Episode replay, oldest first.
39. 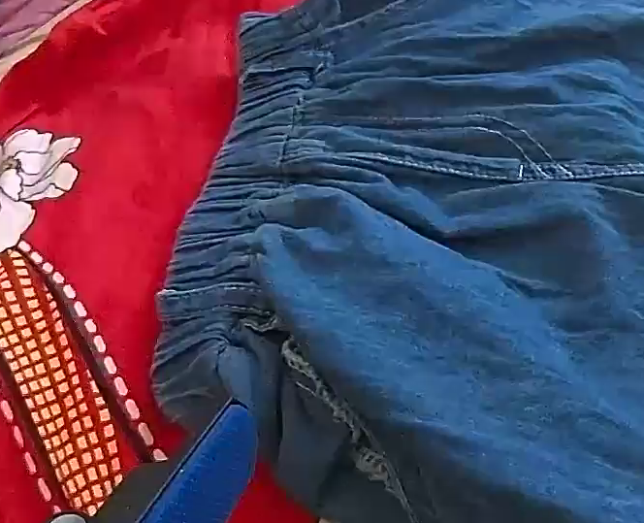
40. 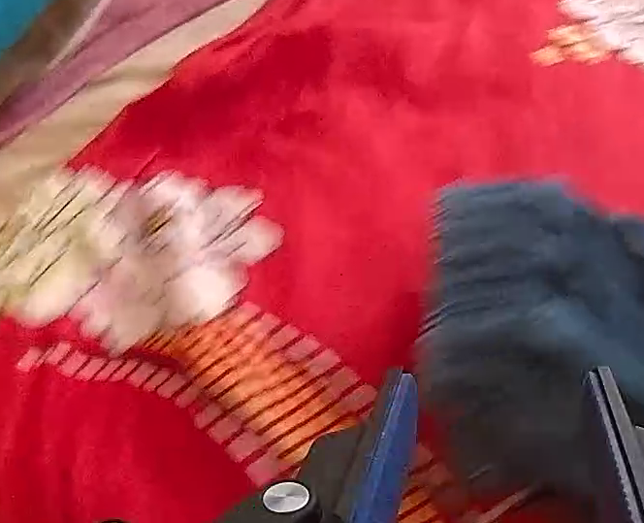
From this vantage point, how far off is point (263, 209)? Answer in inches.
About 10.7 inches from the camera.
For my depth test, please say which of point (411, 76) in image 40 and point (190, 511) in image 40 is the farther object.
Point (411, 76) in image 40, it's more distant.
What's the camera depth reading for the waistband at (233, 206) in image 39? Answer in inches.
The camera is 8.0 inches from the waistband at (233, 206) in image 39.
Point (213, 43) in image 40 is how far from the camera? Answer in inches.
About 14.2 inches from the camera.
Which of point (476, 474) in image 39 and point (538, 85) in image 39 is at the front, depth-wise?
The closer one is point (476, 474) in image 39.
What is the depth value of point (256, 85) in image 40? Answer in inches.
13.5 inches or so.
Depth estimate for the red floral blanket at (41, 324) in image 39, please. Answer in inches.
It's 7.9 inches away.
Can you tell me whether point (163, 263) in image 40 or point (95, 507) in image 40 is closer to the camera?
Point (95, 507) in image 40 is closer.
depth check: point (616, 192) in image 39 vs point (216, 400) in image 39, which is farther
Point (616, 192) in image 39, by depth.
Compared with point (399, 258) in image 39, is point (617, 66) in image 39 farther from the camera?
Yep
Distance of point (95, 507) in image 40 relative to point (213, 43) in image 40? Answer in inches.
~11.0 inches
